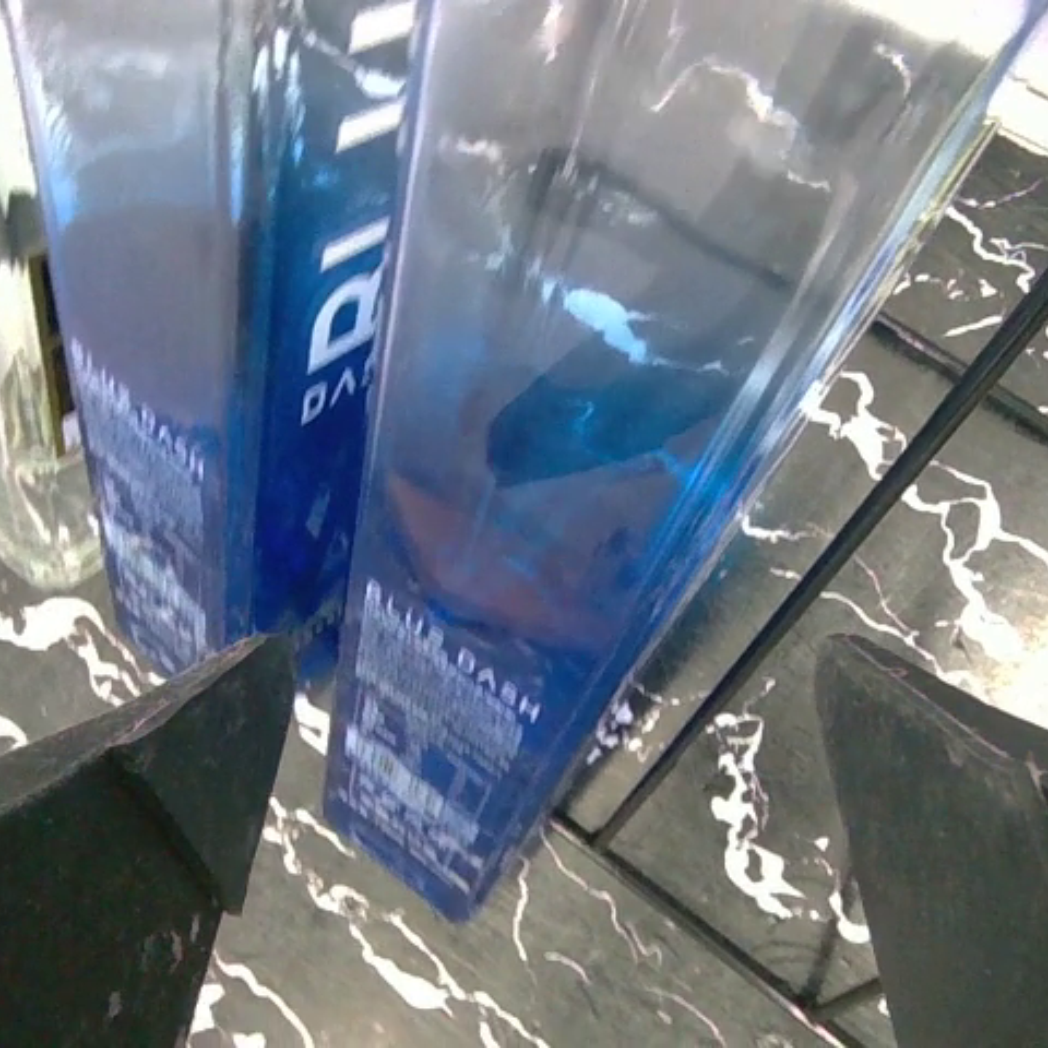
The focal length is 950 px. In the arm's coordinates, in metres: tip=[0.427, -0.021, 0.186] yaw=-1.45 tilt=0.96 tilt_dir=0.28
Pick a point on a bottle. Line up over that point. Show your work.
Bottle: pixel (708, 228)
Where the gripper would land: (537, 641)
Gap right in the image ≈ 0.034 m
Gap up in the image ≈ 0.048 m
Image right, in the arm's axes = (cos(yaw), sin(yaw)) = (cos(-1.45), sin(-1.45)) = (0.121, -0.993)
Image up, in the arm's axes = (-sin(yaw), cos(yaw)) = (0.993, 0.121)
Move = gap right × image right + gap up × image up = 0.034 × (0.121, -0.993) + 0.048 × (0.993, 0.121) = (0.052, -0.028) m
Goal = tip + move = (0.427, -0.021) + (0.052, -0.028) = (0.479, -0.049) m
Distance to move = √(0.052² + (-0.028)²) = 0.059 m
Already lined up (within 0.02 m)? 0.059 ≥ 0.02, so no
